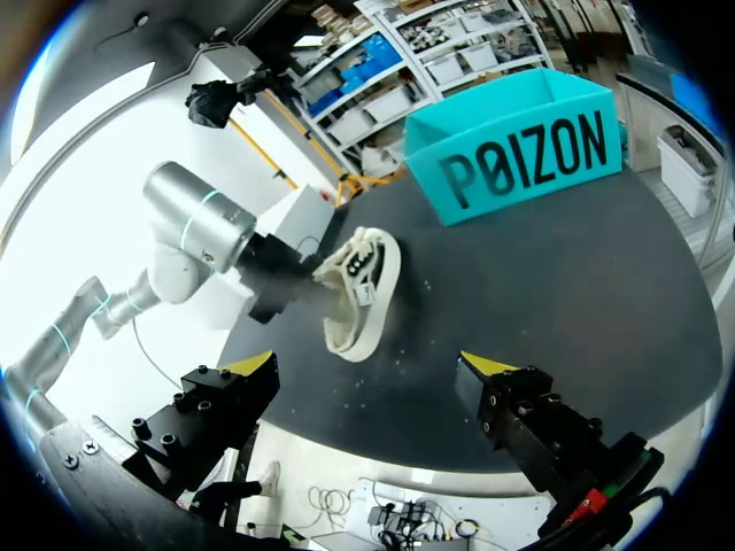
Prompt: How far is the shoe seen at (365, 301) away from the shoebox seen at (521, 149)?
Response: 34.2 cm

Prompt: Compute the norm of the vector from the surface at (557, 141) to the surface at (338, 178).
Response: 248.2 cm

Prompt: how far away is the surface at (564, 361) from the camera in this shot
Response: 18.6 cm

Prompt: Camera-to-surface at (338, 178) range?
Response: 250.2 cm

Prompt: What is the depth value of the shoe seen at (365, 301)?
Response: 37.3 cm

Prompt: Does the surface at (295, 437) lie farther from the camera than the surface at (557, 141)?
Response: Yes

